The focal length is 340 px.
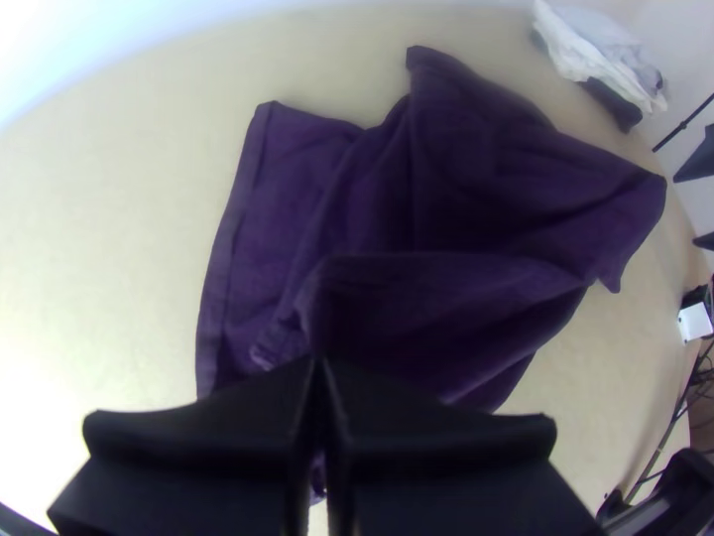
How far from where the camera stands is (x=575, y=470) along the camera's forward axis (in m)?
0.243

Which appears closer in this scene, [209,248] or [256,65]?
[209,248]

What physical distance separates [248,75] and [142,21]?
0.244 meters

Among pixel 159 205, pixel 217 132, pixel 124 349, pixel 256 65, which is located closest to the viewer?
pixel 124 349

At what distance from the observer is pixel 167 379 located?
0.202 metres

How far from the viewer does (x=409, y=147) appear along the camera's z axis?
0.268 m

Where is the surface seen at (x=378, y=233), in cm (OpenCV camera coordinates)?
(1.5, -2.4, 24.5)

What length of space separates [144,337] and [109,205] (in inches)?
4.80

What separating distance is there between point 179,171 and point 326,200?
0.131m

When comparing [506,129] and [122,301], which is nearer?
[122,301]

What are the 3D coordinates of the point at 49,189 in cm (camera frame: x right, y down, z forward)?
(-29.1, -8.0, 22.2)

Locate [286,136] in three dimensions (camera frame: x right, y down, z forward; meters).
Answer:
(-0.059, -0.115, 0.278)

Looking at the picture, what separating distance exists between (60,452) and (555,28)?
33.99 inches

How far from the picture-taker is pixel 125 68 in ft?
0.938

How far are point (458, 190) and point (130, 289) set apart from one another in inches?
10.45

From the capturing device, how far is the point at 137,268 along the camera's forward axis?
0.728 feet

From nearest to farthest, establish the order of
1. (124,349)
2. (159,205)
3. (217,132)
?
1. (124,349)
2. (159,205)
3. (217,132)

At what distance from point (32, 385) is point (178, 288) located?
0.161 metres

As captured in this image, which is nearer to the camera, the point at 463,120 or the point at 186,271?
the point at 186,271

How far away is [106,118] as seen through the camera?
259 mm

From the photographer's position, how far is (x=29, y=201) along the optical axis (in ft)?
0.697

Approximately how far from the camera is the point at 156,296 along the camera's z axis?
21.9 centimetres

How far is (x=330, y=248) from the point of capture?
0.245 meters
